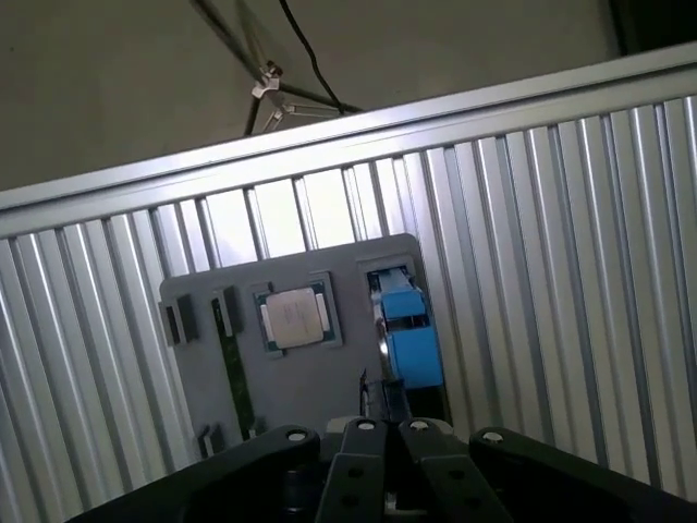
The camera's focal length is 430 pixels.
When you look at this picture and think about how far things are from the camera, which would you say is nearer, the spot at column 195, row 457 or the spot at column 158, row 68? Reply in plain English.
Of the spot at column 195, row 457 and the spot at column 158, row 68, nearest the camera position is the spot at column 195, row 457.

When you look at this picture and think about how far things are from the camera, which would you say is nearer, the spot at column 26, row 144 or the fixture at column 317, row 382? Reply in plain English.
Of the spot at column 26, row 144 and the fixture at column 317, row 382, nearest the camera position is the fixture at column 317, row 382.

In three-dimensional space, how far apart are the spot at column 511, row 105 and the slats at column 543, row 218? Report lengths in m. Reply in plain English.
From the spot at column 511, row 105 to the slats at column 543, row 218 it is 0.091 m.

From this vantage point, how far off is the slats at column 543, row 218? Report lengths in m. Reply in plain English.
The estimated depth of the slats at column 543, row 218 from the camera is 0.333 m.

How far is it from the fixture at column 317, row 382 over to the spot at column 99, row 470? Report lengths in m. Reply in plain English.
As the crow flies, the fixture at column 317, row 382 to the spot at column 99, row 470 is 0.201 m.

Taking depth into account, what's the distance between the spot at column 158, row 68 and the spot at column 345, row 207? Report lengths in m. Reply in plain English.
The spot at column 158, row 68 and the spot at column 345, row 207 sit about 1.019 m from each other.

